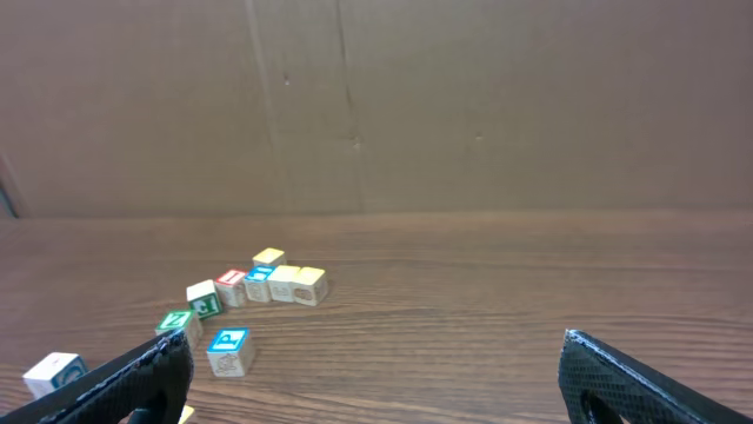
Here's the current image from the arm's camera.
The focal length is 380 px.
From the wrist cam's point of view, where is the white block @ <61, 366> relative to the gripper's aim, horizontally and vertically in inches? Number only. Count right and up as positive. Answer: [-11.1, -7.9]
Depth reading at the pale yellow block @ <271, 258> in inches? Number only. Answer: 19.2
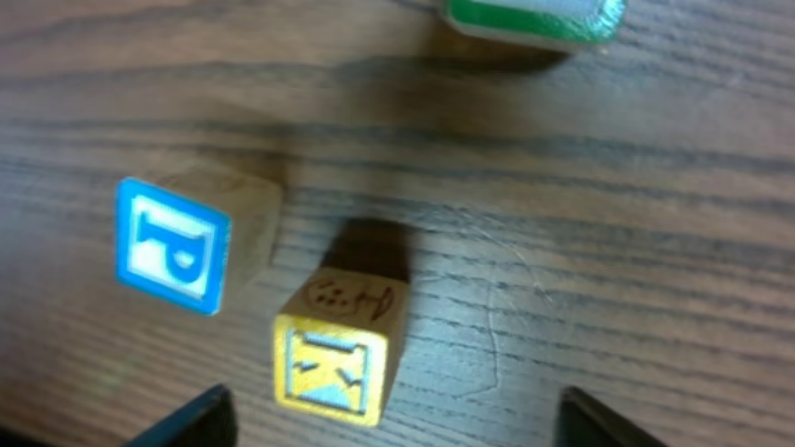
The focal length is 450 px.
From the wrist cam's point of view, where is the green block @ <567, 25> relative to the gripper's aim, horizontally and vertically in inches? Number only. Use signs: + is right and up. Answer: [1.2, 2.9]
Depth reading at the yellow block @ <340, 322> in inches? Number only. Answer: 4.4
